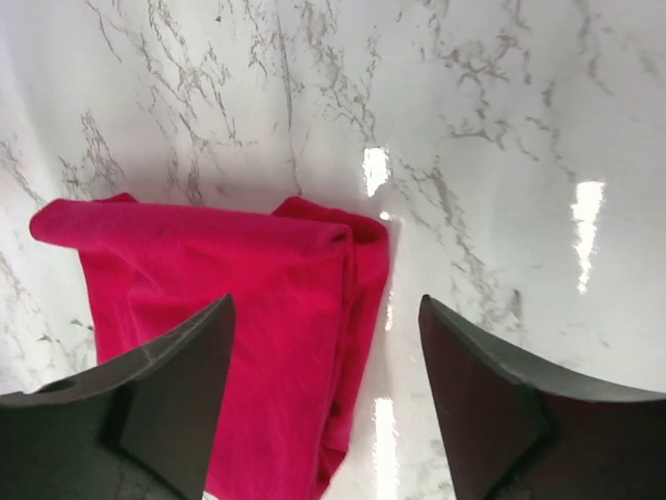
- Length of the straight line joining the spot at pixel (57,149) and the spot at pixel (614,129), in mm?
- 332 millimetres
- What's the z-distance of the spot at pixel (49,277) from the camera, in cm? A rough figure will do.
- 35 centimetres
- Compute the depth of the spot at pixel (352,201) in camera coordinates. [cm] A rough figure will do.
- 21 centimetres
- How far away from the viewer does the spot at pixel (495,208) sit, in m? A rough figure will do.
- 0.18 metres
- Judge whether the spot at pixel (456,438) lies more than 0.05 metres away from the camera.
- yes
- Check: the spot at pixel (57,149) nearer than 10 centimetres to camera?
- no
